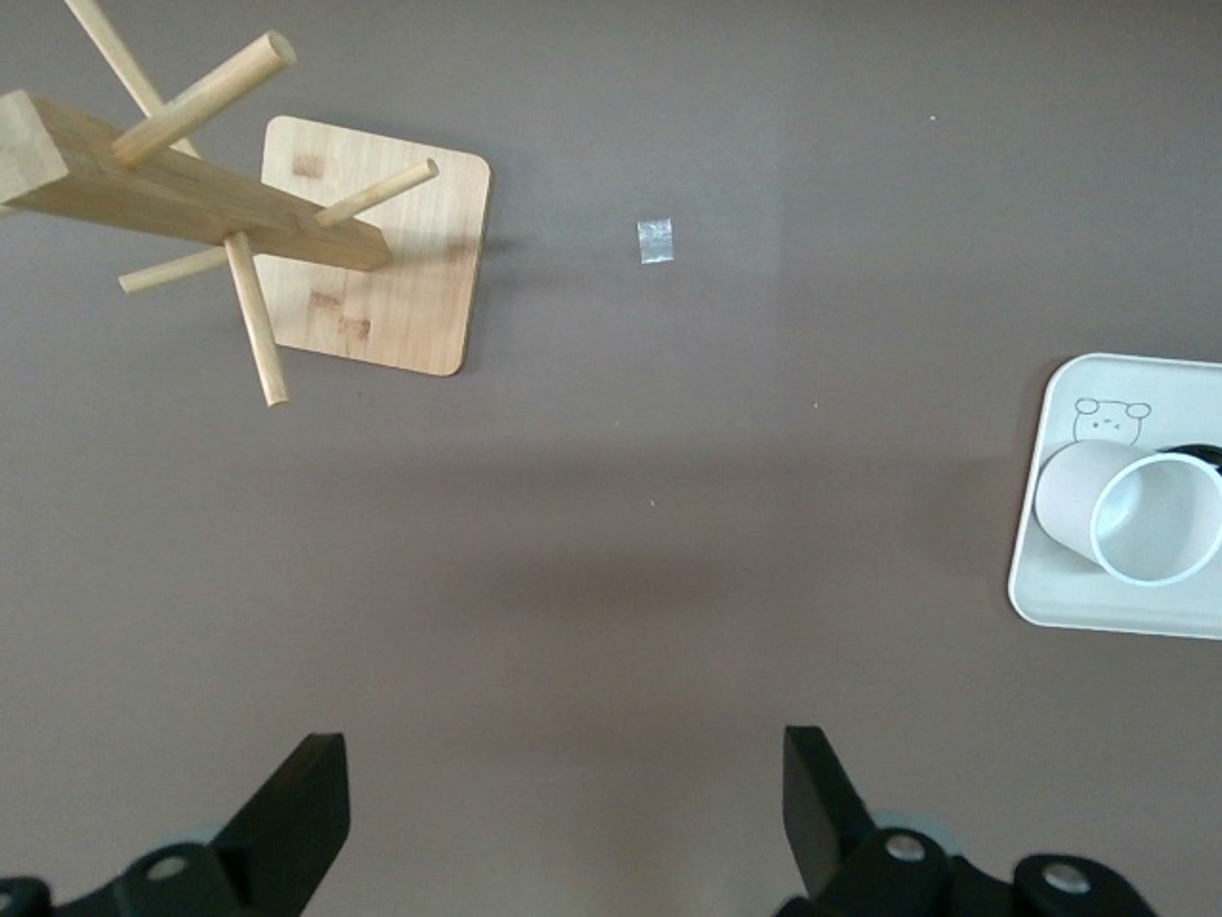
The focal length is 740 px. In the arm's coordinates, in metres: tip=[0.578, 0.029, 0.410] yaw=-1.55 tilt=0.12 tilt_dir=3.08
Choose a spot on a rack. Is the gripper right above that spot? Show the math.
Rack: pixel (373, 247)
Where the gripper would land: (609, 434)
Offset right in the picture ≈ -0.156 m
Offset up in the picture ≈ 0.138 m
Picture right, in the arm's axes = (cos(yaw), sin(yaw)) = (cos(-1.55), sin(-1.55)) = (0.021, -1.000)
Picture up, in the arm's axes = (-sin(yaw), cos(yaw)) = (1.000, 0.021)
Move = offset right × picture right + offset up × picture up = -0.156 × (0.021, -1.000) + 0.138 × (1.000, 0.021) = (0.135, 0.159) m
New position = tip + move = (0.578, 0.029) + (0.135, 0.159) = (0.713, 0.188) m
Length of the move = √(0.135² + 0.159²) = 0.209 m
Lined up (within 0.02 m)? 0.209 ≥ 0.02, so no
